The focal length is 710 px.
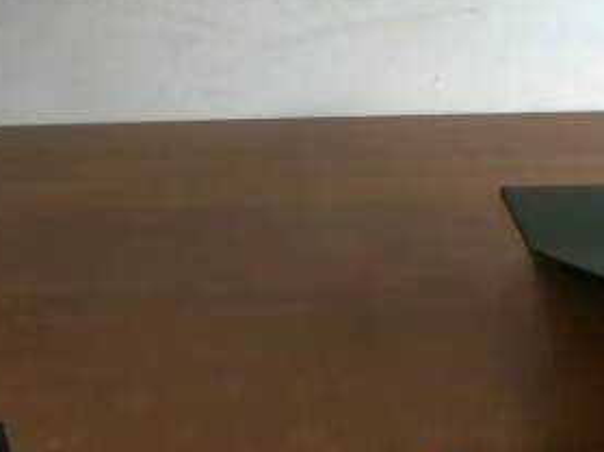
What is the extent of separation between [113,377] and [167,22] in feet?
1.144

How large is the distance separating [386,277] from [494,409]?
0.120 meters

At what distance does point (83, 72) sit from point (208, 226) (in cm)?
23.1

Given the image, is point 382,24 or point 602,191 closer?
point 602,191

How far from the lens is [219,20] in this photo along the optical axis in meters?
0.608

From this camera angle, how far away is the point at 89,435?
1.099 ft

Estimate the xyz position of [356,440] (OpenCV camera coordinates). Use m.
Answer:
(0.025, 0.099, 0.327)

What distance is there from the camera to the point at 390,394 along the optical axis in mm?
351

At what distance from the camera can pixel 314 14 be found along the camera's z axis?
0.605 meters

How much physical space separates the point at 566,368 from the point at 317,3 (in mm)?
379

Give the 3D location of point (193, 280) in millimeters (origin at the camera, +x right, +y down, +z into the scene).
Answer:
(-66, 33, 441)

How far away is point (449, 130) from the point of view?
621mm

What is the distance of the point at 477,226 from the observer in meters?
0.483

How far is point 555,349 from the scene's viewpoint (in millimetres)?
375

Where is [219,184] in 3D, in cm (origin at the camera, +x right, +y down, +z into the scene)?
(-6.2, -3.2, 54.7)

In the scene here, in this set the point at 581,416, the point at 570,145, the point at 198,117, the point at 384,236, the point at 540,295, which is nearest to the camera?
the point at 581,416

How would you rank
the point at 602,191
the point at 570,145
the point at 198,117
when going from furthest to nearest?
the point at 198,117
the point at 570,145
the point at 602,191

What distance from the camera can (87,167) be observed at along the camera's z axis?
0.574 metres

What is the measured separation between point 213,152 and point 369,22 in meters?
0.177

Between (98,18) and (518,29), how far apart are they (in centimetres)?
36.7

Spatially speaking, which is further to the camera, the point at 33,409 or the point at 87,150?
the point at 87,150

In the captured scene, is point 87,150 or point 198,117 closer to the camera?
point 87,150

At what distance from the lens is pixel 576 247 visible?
0.452 metres
